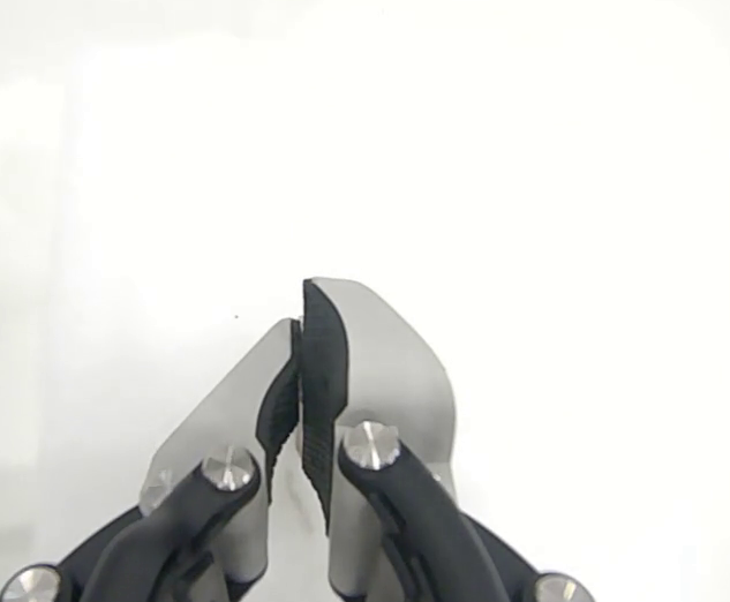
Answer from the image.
farther object (point (426,516) | point (291,202))	Point (291,202)
farther object (point (721,51) | point (618,288))	Point (721,51)
farther object (point (12,156) | point (231,52))	Point (231,52)
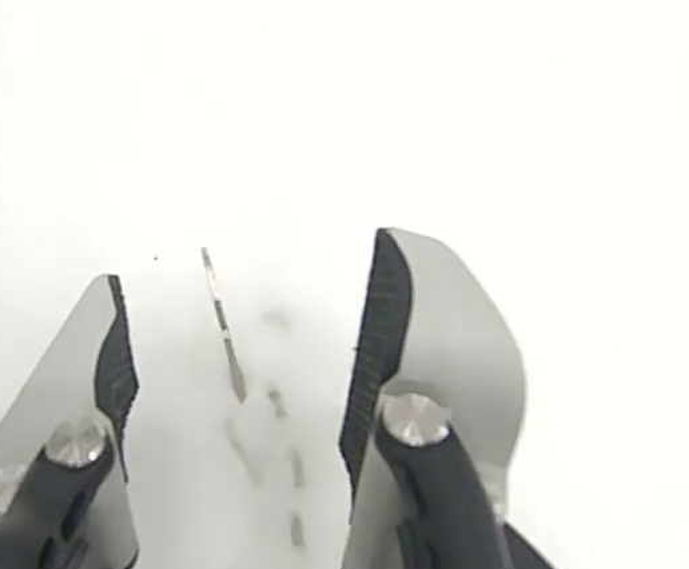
farther object (point (634,335) | the thin key at (219,311))	Point (634,335)
farther object (point (516,155) | point (135,209))	Point (516,155)
farther object (point (281,517) | point (598,230))	Point (598,230)
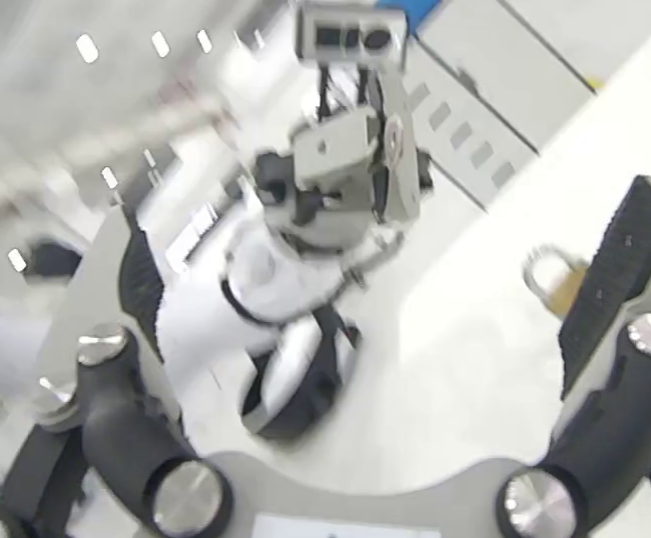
farther object (point (332,359) | point (189,139))	Point (189,139)
farther object (point (477,109) | point (605,450))	Point (477,109)
